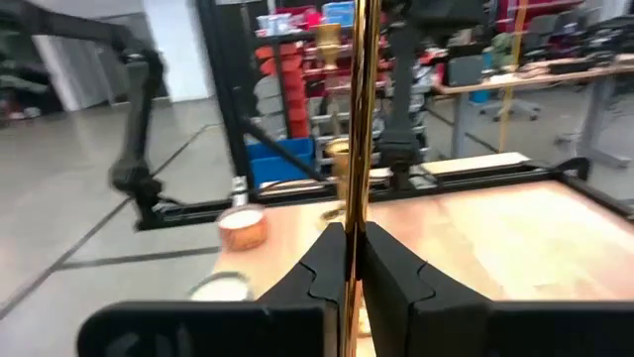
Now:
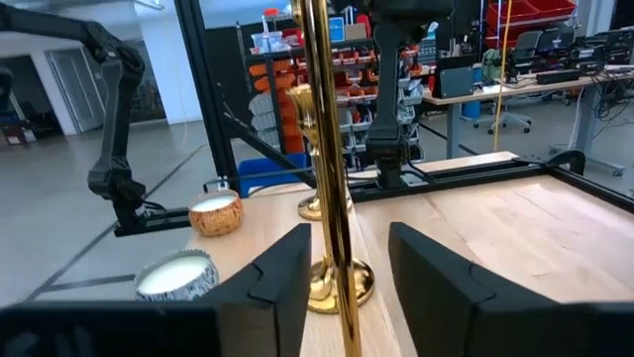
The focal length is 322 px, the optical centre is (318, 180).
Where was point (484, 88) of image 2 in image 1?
[494, 77]
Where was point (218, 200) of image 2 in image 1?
[245, 217]
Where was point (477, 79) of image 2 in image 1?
[487, 65]
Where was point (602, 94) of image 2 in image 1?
[614, 84]
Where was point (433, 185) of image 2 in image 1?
[441, 188]
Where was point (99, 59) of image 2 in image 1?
[124, 59]
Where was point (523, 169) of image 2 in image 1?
[530, 173]
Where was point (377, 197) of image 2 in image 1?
[387, 199]
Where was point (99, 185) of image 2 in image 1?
[122, 183]
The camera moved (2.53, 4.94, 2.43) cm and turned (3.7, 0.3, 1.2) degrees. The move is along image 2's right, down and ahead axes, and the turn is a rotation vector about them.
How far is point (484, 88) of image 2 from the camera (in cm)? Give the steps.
Match in image 1: (494, 77)
Lens distortion: small
With the camera's turn undone = (494, 77) rotated by (-3.7, -0.3, -1.2) degrees = (487, 96)
Shift in y = 96 - 88 = 8 px, too small to triangulate
Depth ≈ 232.4 cm
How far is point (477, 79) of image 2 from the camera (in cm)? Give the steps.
Match in image 1: (487, 65)
Lens distortion: small
With the camera's turn undone = (487, 65) rotated by (-3.7, -0.3, -1.2) degrees = (479, 85)
Shift in y = 85 - 79 = 6 px, too small to triangulate
Depth ≈ 265.2 cm
